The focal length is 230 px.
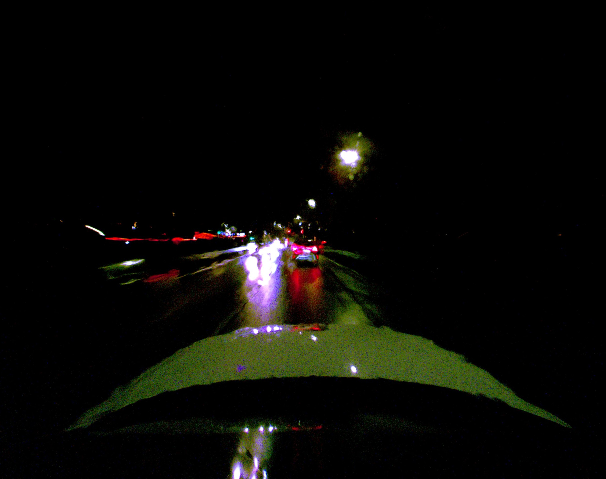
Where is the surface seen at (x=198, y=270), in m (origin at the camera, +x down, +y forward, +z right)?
(1.61, 11.58, -5.53)

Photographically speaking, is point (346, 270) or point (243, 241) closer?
point (346, 270)

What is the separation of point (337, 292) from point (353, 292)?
0.47 meters

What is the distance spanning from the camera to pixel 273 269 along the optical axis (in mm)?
11667

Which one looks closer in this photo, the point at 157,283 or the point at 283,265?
the point at 157,283

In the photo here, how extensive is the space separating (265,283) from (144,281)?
4368 millimetres

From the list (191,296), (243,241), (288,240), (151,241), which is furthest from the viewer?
(243,241)

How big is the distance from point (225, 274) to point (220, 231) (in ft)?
115

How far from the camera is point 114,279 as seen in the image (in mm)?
3387

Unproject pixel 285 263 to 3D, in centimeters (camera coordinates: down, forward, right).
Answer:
(147, 1316, -126)

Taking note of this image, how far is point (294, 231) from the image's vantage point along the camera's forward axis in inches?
1335

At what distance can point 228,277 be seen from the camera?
9229 mm

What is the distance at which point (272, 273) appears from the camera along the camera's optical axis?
10266 millimetres

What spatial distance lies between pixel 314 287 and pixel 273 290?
1296mm

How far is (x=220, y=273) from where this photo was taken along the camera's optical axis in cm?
1025

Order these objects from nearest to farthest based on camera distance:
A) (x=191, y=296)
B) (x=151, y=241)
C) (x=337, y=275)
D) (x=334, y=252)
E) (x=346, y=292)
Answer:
(x=191, y=296) < (x=346, y=292) < (x=337, y=275) < (x=151, y=241) < (x=334, y=252)

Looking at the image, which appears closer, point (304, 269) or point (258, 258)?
point (304, 269)

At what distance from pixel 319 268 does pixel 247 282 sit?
591 centimetres

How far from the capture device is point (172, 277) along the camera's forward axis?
15.7ft

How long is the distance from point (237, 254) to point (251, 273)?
12990 millimetres

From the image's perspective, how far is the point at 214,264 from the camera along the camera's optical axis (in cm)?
1388

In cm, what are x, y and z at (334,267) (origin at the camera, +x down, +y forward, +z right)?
(152, 1205, 145)

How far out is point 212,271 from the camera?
436 inches
